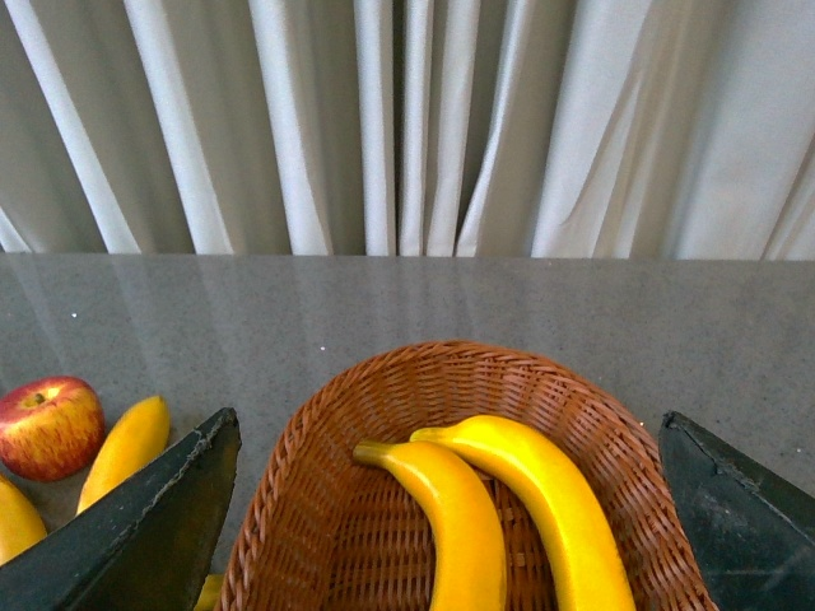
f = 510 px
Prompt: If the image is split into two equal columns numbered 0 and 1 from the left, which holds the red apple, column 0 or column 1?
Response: Column 0.

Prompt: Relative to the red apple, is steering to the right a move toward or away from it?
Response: Away from.

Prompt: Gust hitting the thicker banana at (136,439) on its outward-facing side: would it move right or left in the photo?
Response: Right.

